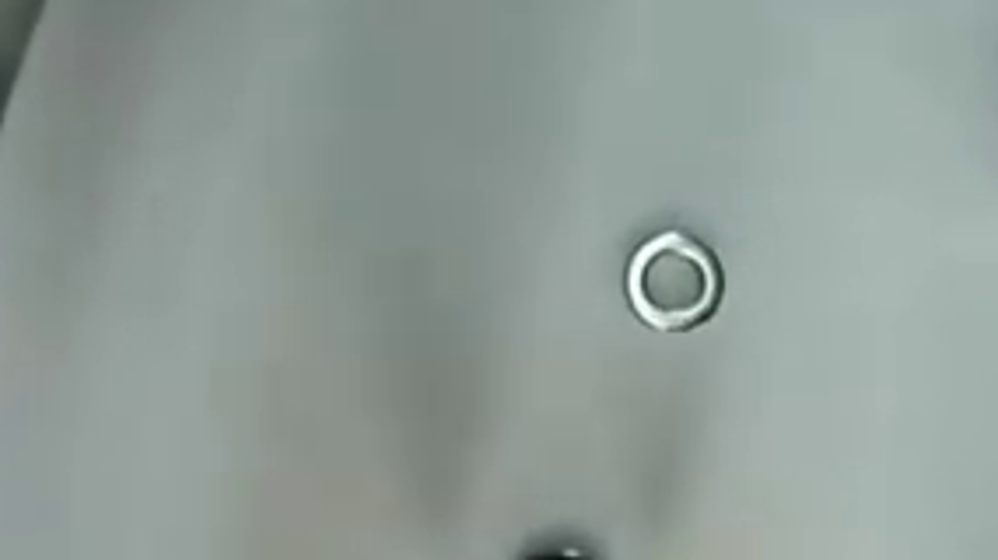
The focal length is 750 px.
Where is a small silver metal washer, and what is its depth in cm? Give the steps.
Position in the image: (639, 299)
Endpoints: (638, 247), (707, 316)
Size in pixels = √((707 - 638)² + (316 - 247)²) = 98 px
Actual size ≈ 1.8 cm
Depth = focal length × actual size / size in pixels = 750 × 1.8 / 98 = 13.8 cm
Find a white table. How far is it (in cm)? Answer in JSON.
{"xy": [418, 110], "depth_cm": 14.6}
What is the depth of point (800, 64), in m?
0.14
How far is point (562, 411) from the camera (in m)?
0.13
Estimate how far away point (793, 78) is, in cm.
14.4
